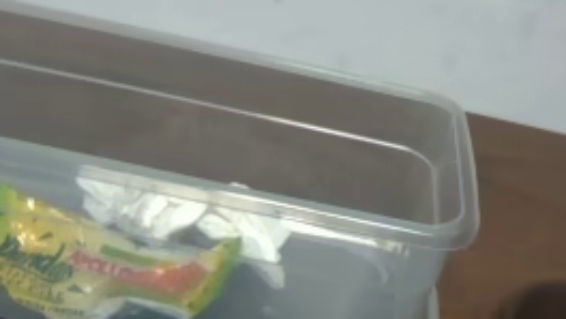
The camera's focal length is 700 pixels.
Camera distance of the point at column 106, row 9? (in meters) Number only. 0.646
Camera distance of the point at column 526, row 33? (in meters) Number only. 0.579
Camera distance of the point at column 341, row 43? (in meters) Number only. 0.616
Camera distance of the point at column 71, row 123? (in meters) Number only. 0.392
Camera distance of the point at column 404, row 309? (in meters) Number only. 0.282
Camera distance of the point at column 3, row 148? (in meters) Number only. 0.261
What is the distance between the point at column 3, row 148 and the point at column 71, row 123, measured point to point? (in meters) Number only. 0.133
